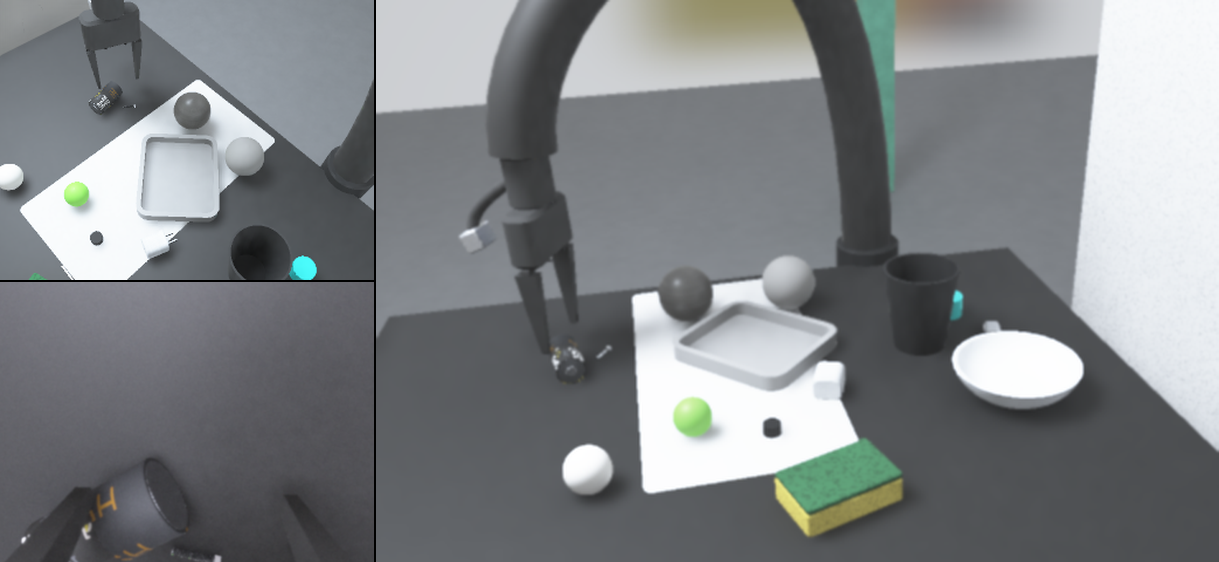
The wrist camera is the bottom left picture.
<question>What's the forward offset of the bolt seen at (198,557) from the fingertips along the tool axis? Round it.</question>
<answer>2 cm</answer>
